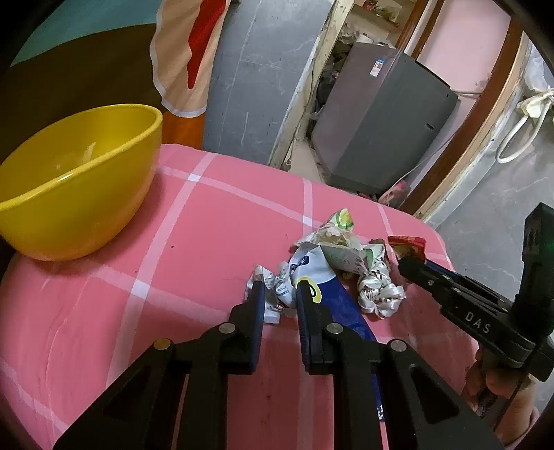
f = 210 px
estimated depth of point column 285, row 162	61.0 cm.
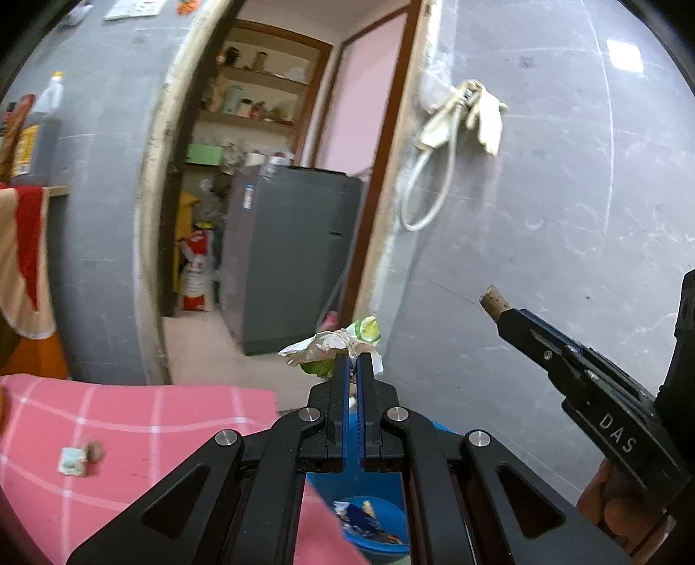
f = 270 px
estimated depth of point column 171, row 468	16.3 cm.
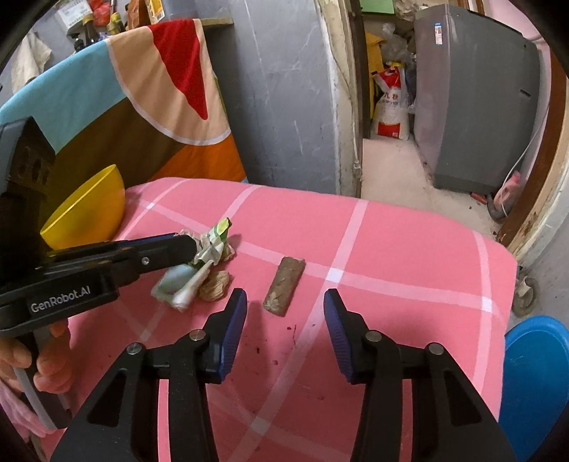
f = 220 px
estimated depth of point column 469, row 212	66.3 cm.
